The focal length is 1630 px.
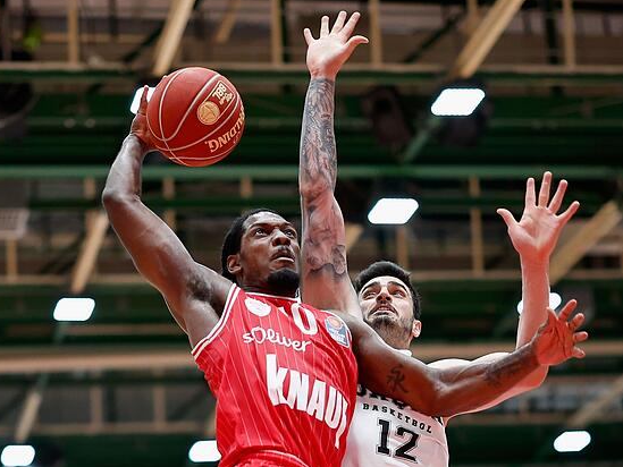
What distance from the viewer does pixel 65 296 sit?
17941 millimetres

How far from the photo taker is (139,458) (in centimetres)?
2403

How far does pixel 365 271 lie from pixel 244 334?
5.10 ft

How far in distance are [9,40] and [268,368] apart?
10053mm

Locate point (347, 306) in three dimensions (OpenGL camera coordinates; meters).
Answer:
(0.14, -0.28, -6.29)

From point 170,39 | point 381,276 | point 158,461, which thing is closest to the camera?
point 381,276

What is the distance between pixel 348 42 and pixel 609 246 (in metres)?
14.6

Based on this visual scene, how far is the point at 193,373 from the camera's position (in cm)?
2231

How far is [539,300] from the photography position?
6.29 metres

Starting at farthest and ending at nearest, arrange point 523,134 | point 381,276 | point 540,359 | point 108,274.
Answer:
1. point 108,274
2. point 523,134
3. point 381,276
4. point 540,359

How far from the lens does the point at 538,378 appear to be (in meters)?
6.11

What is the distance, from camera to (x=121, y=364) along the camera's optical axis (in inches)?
767

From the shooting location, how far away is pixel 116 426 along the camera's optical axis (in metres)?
24.3

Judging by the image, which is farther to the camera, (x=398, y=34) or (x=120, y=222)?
(x=398, y=34)

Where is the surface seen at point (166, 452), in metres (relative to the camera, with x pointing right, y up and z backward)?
(-2.13, -3.23, -23.99)

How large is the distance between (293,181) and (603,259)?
5.64 meters

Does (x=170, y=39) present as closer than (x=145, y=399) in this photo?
Yes

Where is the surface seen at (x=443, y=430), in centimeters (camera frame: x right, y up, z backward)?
(52, -78, -645)

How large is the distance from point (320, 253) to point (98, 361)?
1349 centimetres

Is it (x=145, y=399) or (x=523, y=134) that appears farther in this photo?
(x=145, y=399)

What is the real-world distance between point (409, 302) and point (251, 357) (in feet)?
4.90

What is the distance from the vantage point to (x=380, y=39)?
16820 mm

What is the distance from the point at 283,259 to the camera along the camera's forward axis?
595 centimetres
